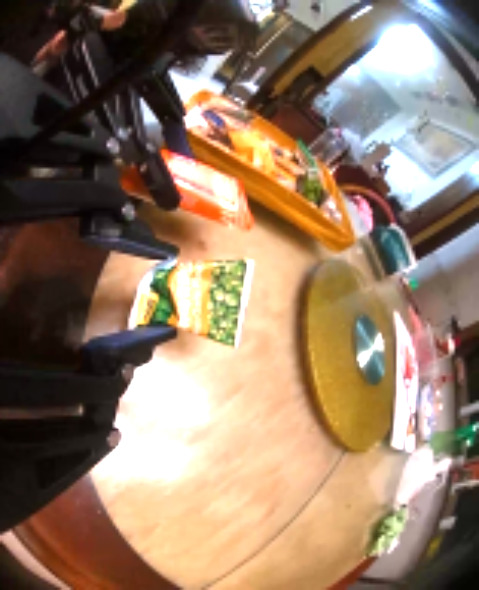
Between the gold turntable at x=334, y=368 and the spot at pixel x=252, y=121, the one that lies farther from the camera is the spot at pixel x=252, y=121.
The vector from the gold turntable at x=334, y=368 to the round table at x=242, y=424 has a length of 135 mm.
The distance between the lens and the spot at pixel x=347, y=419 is 223 mm.
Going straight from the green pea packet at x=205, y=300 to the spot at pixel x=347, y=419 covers 245 mm.
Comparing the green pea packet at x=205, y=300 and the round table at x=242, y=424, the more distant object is the round table.
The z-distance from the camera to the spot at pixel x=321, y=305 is 276 mm.
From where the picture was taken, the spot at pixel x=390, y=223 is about 1247 mm away.
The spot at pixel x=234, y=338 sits 124 mm from the camera.
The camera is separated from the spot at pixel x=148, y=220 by 206 mm.
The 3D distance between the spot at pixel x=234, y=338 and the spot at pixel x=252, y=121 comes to 410 mm.
